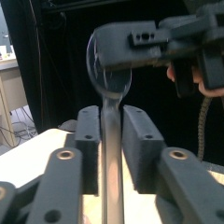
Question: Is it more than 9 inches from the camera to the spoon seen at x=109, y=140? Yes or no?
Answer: no

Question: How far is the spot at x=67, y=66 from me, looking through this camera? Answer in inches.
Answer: Relative to the camera, the spot at x=67, y=66 sits at a depth of 58.5 inches.

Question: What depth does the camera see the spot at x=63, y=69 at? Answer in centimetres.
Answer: The spot at x=63, y=69 is at a depth of 147.3 centimetres.

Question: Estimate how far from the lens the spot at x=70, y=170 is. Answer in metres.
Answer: Seen from the camera, the spot at x=70, y=170 lies at a depth of 0.062 metres.

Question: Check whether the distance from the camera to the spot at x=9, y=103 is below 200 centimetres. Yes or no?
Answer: yes

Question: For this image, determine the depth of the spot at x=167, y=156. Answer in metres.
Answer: In camera coordinates, the spot at x=167, y=156 has a depth of 0.073 metres.

